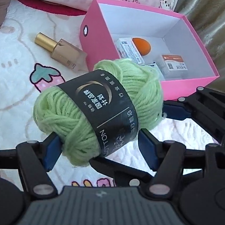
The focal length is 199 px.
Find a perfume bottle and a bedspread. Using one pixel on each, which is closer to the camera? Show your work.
Perfume bottle: at (60, 51), depth: about 37.7 cm
Bedspread: at (0, 92), depth: about 30.9 cm
Comparison: 30.9 < 37.7
Closer to the camera: bedspread
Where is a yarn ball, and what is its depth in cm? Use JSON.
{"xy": [98, 110], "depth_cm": 13.7}
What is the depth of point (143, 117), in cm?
15.8
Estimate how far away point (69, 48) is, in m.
0.39
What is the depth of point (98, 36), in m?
0.36
